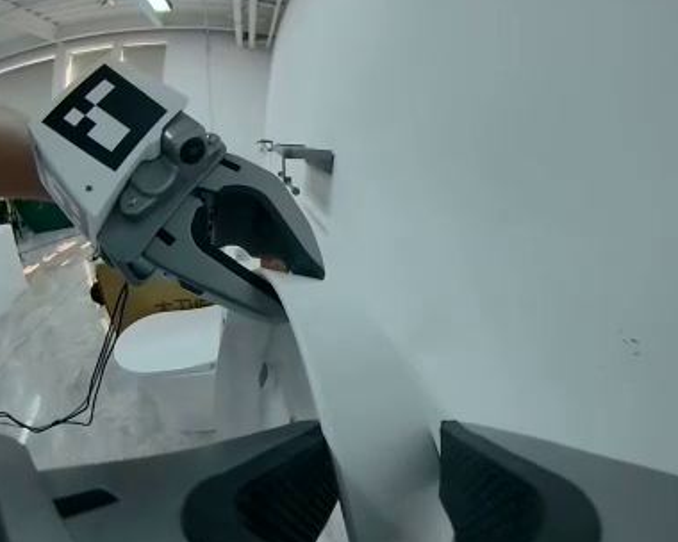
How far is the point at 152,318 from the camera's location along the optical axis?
42.94 inches

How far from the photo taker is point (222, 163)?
17.7 centimetres

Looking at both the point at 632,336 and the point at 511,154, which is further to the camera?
the point at 511,154

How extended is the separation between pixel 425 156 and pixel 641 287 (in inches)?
9.35

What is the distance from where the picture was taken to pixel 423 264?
0.940 ft

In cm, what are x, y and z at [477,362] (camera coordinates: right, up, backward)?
(12.1, -8.2, -21.0)

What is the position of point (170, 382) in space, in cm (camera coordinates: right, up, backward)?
(-62.0, -38.7, -88.1)

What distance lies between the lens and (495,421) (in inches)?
7.32

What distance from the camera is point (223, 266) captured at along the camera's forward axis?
6.19 inches

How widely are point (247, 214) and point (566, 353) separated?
0.245 m

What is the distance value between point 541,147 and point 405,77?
0.755 feet

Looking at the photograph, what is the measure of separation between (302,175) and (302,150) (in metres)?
0.461

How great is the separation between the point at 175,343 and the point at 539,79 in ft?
3.950

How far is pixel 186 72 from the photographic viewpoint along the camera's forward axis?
11.298ft

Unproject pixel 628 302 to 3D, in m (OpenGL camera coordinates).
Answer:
(0.153, -0.015, -0.094)

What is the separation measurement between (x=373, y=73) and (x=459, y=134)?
258 millimetres

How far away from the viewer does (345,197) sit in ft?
1.734

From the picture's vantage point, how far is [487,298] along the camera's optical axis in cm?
19.8

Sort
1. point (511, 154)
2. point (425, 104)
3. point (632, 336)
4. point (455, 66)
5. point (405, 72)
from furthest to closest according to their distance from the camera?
point (405, 72) → point (425, 104) → point (455, 66) → point (511, 154) → point (632, 336)

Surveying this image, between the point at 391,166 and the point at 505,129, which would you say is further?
the point at 391,166

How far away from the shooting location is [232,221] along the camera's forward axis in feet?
0.662

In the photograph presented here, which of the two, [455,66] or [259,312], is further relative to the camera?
[455,66]

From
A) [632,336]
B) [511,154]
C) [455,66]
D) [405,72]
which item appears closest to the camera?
[632,336]
